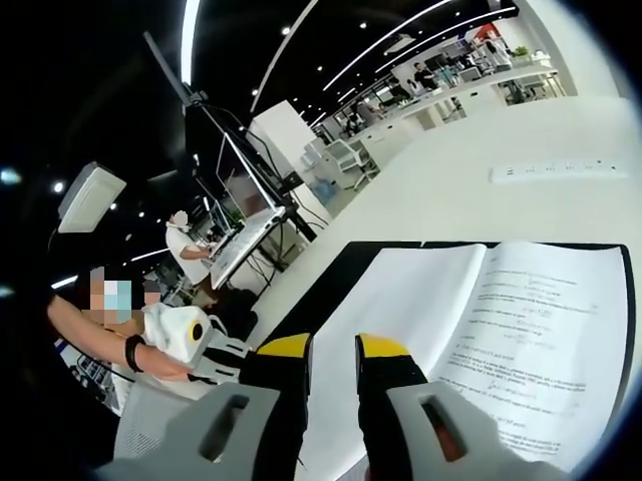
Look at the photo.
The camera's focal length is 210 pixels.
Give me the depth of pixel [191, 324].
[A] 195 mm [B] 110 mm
A
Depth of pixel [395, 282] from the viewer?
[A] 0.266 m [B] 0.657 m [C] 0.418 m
A
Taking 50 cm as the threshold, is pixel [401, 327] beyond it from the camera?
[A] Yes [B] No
B
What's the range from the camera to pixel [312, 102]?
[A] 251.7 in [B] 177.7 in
B
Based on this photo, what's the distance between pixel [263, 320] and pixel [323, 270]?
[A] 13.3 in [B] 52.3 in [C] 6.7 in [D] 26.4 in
C
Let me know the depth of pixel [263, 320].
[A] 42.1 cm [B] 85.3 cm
A
